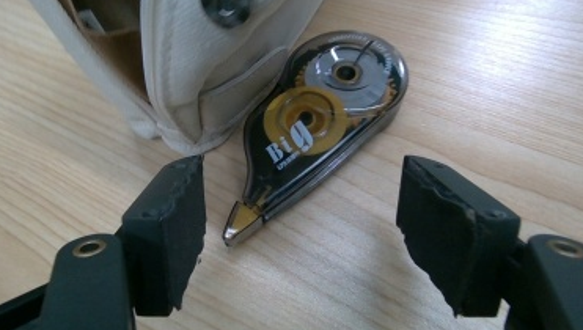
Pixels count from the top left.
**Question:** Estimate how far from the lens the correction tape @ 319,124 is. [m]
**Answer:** Around 0.125 metres.

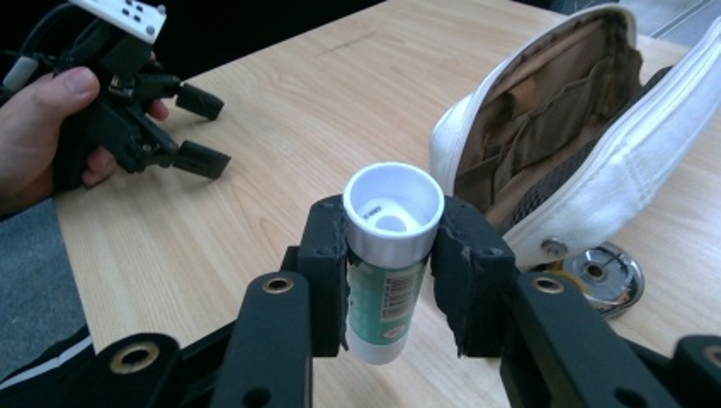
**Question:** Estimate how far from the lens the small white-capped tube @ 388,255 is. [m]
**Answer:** Around 0.089 metres.

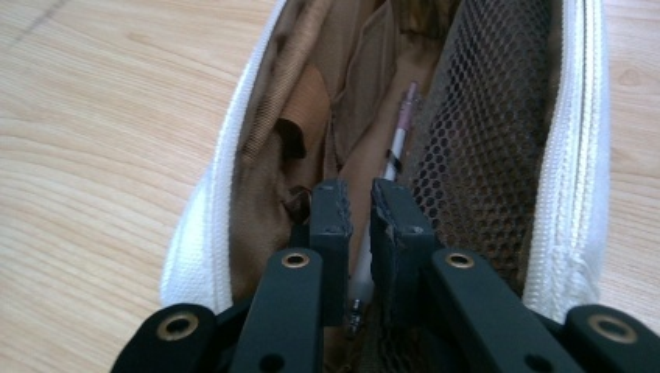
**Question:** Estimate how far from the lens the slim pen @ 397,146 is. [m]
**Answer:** Around 0.187 metres.

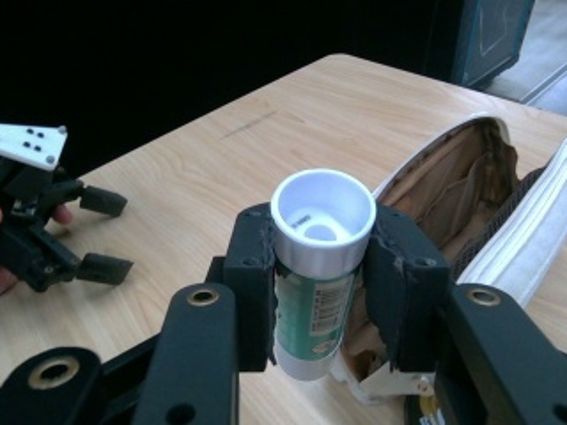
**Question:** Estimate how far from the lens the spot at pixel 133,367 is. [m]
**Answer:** Around 0.067 metres.

